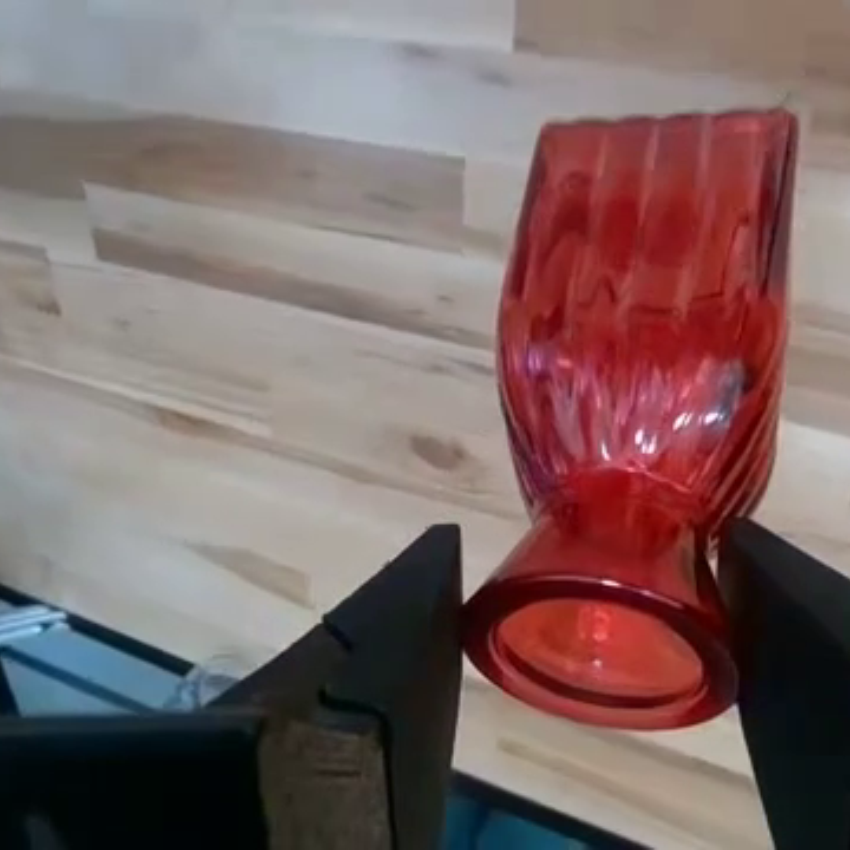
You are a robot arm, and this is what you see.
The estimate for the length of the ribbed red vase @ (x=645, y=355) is 9.1 centimeters.
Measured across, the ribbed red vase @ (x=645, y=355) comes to 4.1 centimeters.
